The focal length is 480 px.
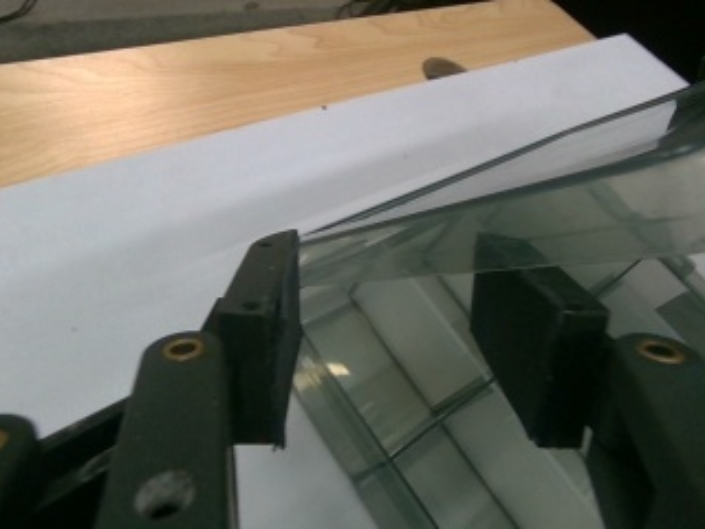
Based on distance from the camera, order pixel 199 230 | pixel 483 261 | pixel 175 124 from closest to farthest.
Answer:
pixel 483 261, pixel 199 230, pixel 175 124

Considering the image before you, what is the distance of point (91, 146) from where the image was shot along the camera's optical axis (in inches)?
9.55

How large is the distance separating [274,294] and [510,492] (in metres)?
0.14

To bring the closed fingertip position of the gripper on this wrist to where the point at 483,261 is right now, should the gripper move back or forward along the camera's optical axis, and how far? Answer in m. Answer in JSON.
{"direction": "back", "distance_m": 0.025}

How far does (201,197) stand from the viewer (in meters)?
0.22

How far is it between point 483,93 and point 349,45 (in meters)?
0.11

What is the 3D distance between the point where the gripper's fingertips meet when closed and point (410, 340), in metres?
0.09

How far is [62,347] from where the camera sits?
0.548ft

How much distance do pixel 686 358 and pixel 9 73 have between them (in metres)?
0.32

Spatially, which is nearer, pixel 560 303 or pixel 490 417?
pixel 560 303

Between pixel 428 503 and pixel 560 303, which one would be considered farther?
pixel 428 503

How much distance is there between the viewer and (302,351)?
196 mm

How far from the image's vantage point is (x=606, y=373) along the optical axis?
2.88 inches

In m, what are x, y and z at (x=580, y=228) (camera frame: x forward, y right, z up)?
(0.073, 0.034, 0.006)

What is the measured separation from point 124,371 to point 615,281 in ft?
0.70

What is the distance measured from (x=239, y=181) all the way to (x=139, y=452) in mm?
194

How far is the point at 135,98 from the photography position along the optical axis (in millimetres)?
270

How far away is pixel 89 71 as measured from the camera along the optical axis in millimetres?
270

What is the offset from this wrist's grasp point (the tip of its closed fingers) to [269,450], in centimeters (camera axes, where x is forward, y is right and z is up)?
(5.9, -3.7, -6.5)

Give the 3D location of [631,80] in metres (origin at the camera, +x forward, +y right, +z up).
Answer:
(0.433, 0.250, 0.165)

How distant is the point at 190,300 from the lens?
0.19m

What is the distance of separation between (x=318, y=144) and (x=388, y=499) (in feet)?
0.59

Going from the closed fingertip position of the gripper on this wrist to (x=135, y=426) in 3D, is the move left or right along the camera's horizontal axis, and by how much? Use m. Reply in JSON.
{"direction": "left", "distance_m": 0.032}

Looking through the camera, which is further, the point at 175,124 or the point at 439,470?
the point at 175,124

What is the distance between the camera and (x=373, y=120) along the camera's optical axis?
29.2cm

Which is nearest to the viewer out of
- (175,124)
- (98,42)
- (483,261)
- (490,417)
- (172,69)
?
(483,261)

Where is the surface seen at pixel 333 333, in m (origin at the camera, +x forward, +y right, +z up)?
(0.204, -0.008, -0.030)
